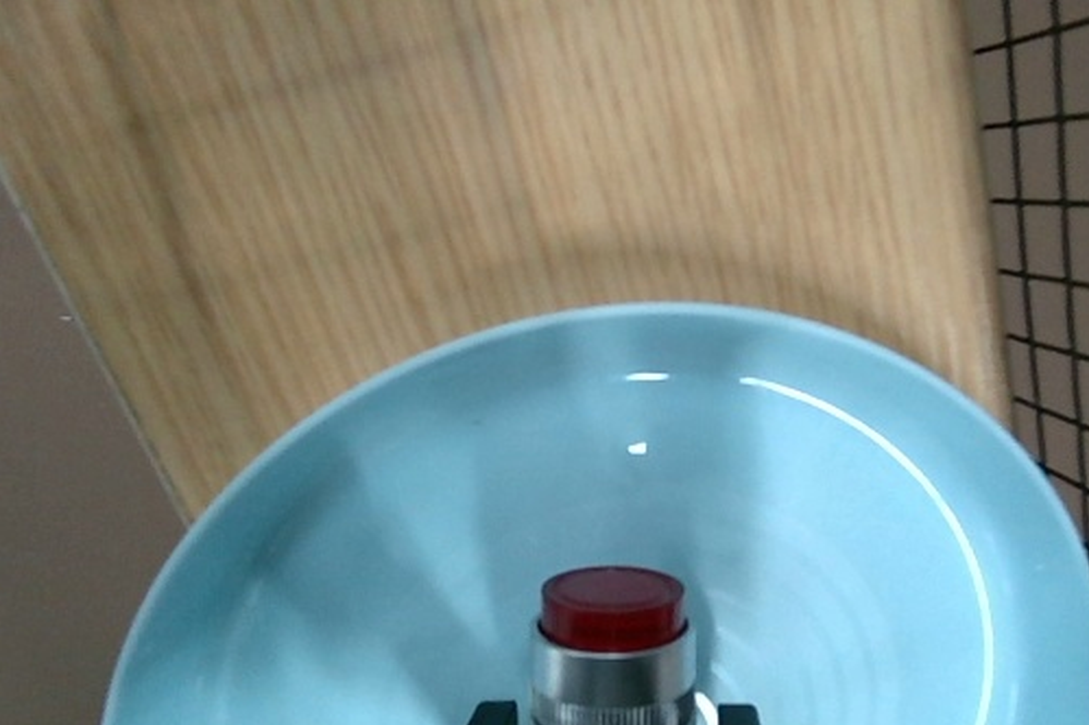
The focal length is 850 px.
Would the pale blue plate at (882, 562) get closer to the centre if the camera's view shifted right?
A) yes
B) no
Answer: A
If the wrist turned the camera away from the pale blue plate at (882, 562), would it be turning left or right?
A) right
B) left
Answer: B
